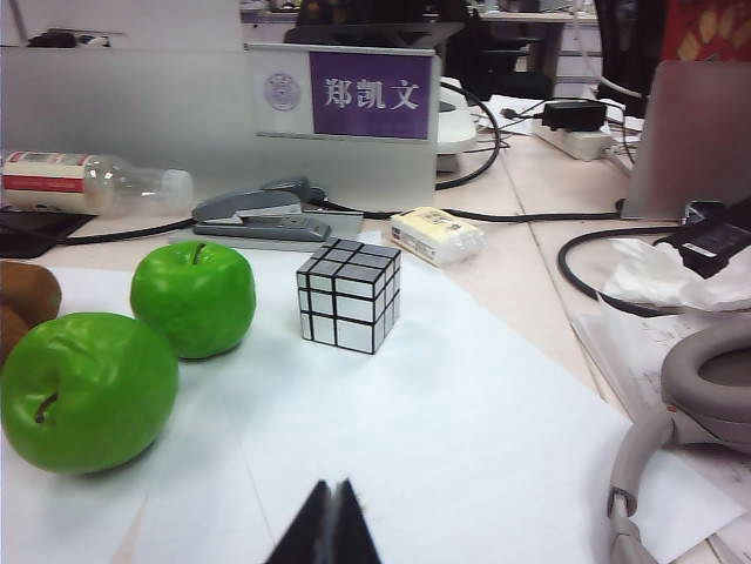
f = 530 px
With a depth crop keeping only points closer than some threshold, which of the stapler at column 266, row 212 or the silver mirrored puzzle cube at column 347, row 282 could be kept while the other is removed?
the silver mirrored puzzle cube
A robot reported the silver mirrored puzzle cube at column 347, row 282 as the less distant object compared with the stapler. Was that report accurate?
yes
